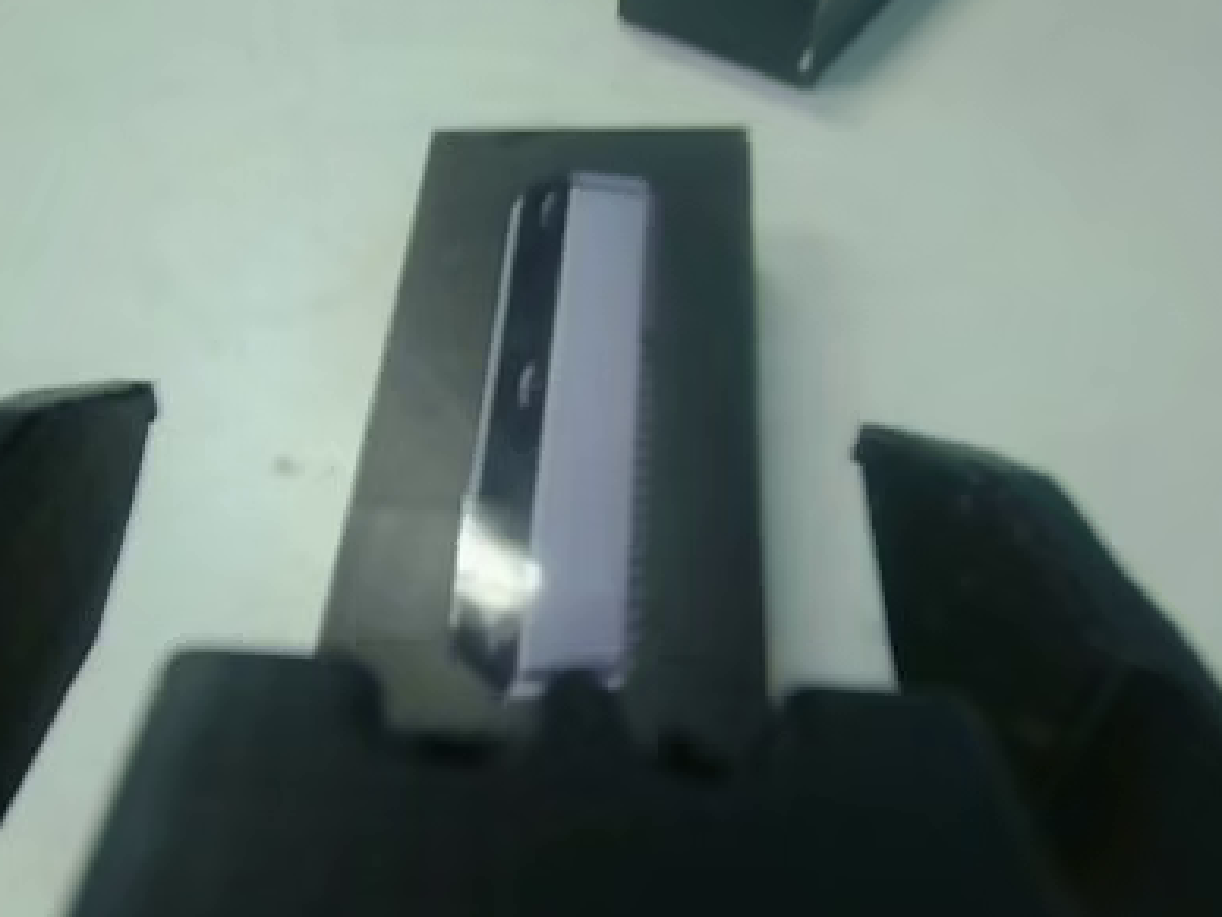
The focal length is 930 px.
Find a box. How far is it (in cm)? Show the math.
Position in the image: (552, 512)
Endpoints: (363, 444), (754, 444)
Size in pixels = 754 - 363 = 391 px
Actual size ≈ 5.5 cm
Depth = focal length × actual size / size in pixels = 930 × 5.5 / 391 = 13.1 cm
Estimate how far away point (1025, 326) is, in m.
0.166
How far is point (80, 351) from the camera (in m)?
0.181
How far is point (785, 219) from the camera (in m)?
0.183
